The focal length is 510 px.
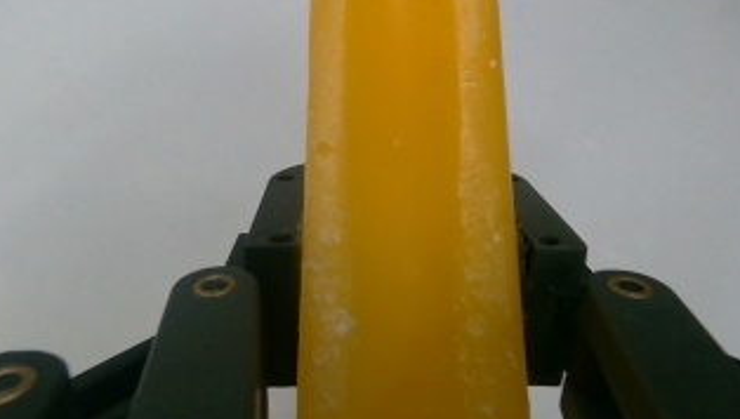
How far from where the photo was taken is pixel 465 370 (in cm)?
7.1

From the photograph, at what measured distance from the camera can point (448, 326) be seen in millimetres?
73

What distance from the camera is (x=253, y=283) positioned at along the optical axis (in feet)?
0.257

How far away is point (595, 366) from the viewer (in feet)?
0.245

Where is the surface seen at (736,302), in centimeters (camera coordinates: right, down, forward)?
(15.5, 3.9, 21.7)

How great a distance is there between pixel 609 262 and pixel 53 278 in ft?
0.727

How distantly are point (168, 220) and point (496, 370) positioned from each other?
164 mm

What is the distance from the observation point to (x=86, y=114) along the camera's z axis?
21.4 cm

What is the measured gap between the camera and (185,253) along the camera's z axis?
0.649ft

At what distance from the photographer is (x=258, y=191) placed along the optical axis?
21.0cm

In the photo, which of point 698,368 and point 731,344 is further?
point 731,344

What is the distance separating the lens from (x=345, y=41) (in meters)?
0.087

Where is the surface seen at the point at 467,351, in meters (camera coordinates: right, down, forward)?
(0.014, 0.020, 0.071)

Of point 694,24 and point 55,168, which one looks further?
point 694,24

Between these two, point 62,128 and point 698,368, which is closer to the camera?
point 698,368

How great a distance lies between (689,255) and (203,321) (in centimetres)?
22.2

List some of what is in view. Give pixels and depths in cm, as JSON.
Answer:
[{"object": "sponge", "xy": [404, 229], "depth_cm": 7.7}]

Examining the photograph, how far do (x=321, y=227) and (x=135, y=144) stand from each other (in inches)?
6.44
